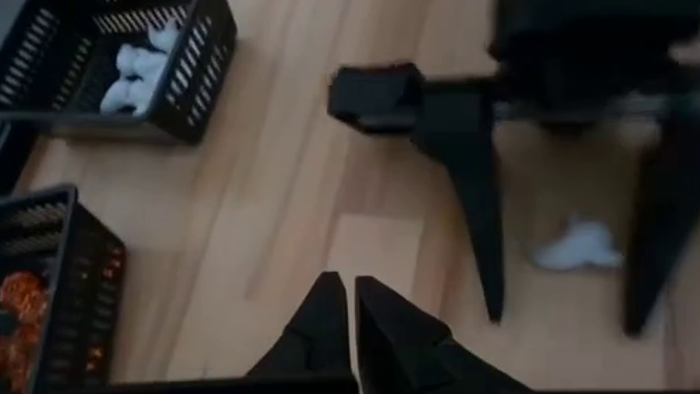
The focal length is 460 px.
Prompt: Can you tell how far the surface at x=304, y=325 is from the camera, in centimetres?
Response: Approximately 7.6 cm.

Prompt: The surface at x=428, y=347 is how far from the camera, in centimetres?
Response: I'd say 7.0 cm.

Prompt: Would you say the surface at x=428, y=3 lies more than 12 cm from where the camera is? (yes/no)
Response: Yes.

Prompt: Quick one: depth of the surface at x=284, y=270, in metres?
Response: Looks like 0.218 m.

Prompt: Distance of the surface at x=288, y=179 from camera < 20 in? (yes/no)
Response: Yes.

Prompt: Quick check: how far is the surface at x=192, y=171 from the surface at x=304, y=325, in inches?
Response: About 8.1 in apart.

